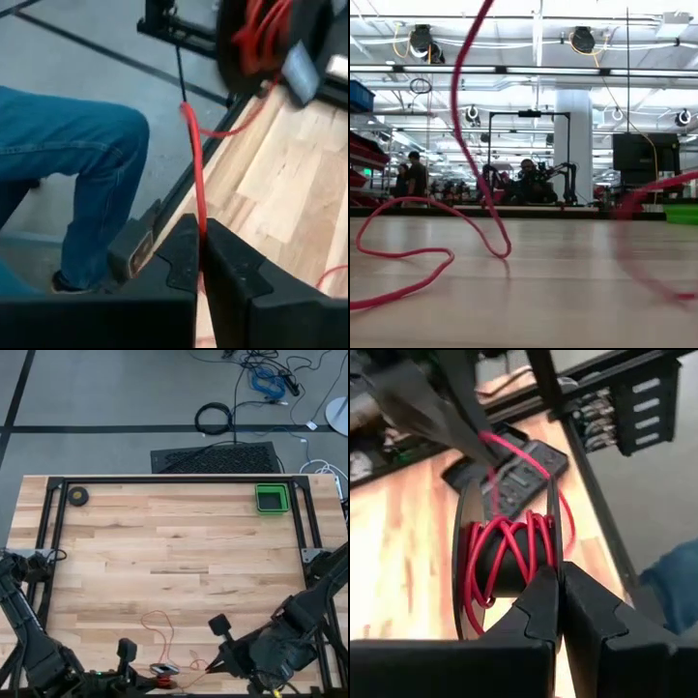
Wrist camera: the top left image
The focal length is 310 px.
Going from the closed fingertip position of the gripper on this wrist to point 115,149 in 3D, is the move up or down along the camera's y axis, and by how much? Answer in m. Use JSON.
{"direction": "up", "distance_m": 0.068}

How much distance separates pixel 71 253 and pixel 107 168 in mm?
324

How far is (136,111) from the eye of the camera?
2.168 ft

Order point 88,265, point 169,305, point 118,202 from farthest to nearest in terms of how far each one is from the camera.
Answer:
1. point 88,265
2. point 118,202
3. point 169,305

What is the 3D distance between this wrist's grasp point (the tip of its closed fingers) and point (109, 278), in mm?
246

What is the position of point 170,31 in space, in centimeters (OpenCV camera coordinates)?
(-0.7, -28.6, 62.8)

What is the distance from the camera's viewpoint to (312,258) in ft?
1.197

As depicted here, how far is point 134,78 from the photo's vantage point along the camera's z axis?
1.778 m

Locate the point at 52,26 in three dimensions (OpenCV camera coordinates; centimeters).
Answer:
(-80.1, -97.2, 204.6)

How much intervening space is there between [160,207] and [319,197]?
21.5 centimetres

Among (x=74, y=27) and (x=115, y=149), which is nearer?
(x=115, y=149)

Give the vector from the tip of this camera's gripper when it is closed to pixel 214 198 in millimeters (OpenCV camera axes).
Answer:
(42, 13, 295)

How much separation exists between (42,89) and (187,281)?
5.916ft

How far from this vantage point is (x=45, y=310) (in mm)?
34

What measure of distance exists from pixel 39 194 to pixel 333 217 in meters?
1.144

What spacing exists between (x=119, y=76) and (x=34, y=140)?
49.94 inches

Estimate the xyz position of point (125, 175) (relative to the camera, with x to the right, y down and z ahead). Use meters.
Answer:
(-0.103, 0.003, 0.660)

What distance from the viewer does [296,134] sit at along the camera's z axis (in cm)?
49.6

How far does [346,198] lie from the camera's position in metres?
0.426

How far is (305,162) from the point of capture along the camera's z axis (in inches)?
18.16

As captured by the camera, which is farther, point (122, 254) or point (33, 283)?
point (33, 283)

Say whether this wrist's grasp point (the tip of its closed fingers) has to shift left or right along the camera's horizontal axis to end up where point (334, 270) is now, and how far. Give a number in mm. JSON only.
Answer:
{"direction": "right", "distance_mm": 175}

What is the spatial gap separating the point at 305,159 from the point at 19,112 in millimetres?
539

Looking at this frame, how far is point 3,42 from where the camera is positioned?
1878 mm

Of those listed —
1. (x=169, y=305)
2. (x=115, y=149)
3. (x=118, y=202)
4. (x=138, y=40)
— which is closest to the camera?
(x=169, y=305)

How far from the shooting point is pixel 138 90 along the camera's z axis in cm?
172.0

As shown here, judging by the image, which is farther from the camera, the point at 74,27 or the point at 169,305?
the point at 74,27
